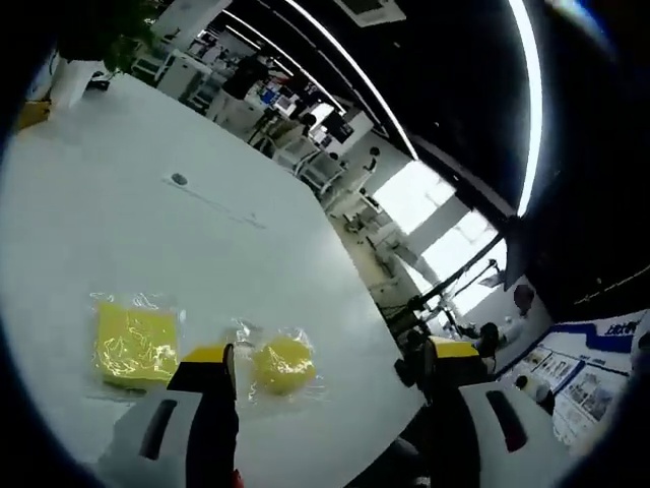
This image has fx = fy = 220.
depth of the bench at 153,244 23.4 centimeters
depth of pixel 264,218 55.9 centimeters
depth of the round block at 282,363 24.3 centimeters
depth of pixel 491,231 385.5 centimeters
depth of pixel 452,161 387.5 centimeters
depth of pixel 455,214 445.7 centimeters
